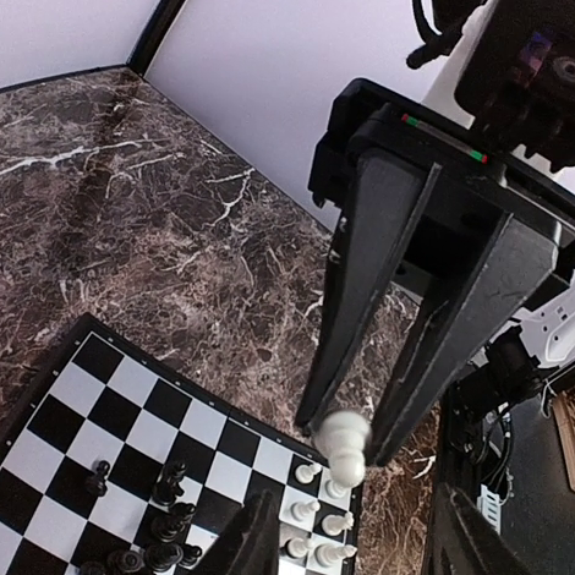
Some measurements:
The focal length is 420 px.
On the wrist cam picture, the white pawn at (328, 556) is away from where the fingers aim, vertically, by 0.21 meters down.
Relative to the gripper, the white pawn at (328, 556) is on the left.
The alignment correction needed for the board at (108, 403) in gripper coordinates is 0.17 meters to the left and 0.09 meters down.
